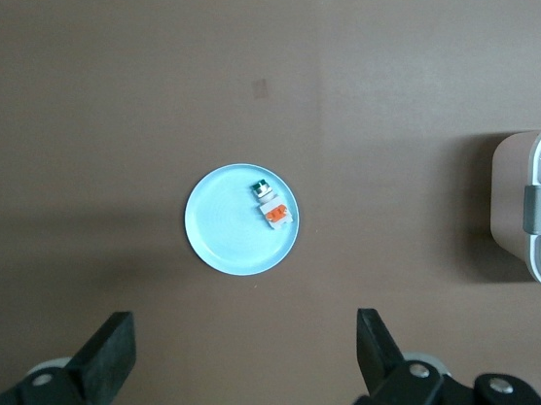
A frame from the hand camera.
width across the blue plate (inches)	7
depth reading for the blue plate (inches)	25
